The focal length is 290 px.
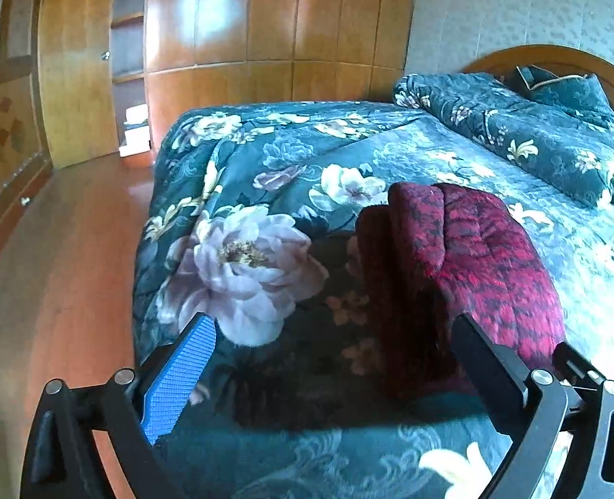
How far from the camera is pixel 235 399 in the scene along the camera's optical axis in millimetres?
231

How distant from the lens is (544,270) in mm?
229

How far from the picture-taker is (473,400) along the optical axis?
8.37 inches

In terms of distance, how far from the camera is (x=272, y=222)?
450 mm

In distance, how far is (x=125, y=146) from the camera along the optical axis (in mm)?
1771

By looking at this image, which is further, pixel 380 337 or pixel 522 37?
pixel 522 37

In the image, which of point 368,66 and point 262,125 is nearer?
point 262,125

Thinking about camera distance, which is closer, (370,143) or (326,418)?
(326,418)

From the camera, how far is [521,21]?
1.023 m

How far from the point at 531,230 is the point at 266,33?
6.594 ft

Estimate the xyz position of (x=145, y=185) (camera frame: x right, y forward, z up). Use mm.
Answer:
(-1082, 1692, 403)

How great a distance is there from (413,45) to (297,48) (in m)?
1.074

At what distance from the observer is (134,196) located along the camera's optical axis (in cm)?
159.4

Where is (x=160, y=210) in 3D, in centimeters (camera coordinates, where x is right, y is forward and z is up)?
(-26.3, 47.4, 6.6)

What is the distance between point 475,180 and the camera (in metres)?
0.674

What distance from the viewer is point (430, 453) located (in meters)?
0.172

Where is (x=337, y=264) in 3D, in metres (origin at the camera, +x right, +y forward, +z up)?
(0.040, 0.387, -0.020)

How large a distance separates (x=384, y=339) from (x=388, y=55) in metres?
2.579

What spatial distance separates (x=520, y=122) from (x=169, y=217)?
45.03 inches

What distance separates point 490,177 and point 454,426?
2.481 feet

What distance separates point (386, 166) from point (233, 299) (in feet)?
1.673

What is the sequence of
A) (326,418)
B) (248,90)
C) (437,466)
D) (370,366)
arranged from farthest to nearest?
(248,90), (370,366), (326,418), (437,466)

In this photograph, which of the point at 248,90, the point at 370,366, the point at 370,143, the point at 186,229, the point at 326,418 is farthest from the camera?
the point at 248,90
